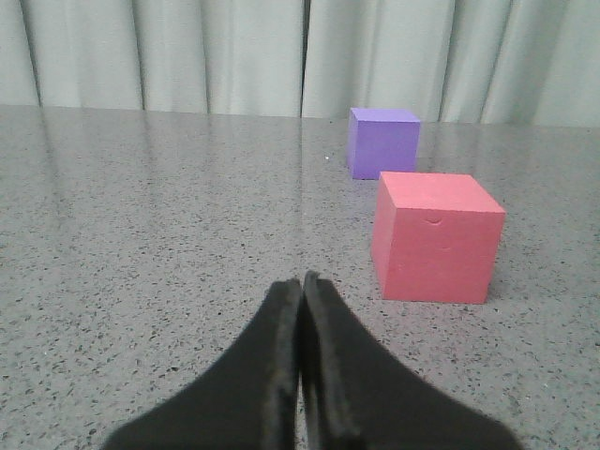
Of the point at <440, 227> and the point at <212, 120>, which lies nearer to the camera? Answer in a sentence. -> The nearer one is the point at <440, 227>.
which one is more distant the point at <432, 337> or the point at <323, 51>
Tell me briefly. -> The point at <323, 51>, by depth.
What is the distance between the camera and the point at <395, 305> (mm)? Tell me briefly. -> Looks like 266 millimeters.
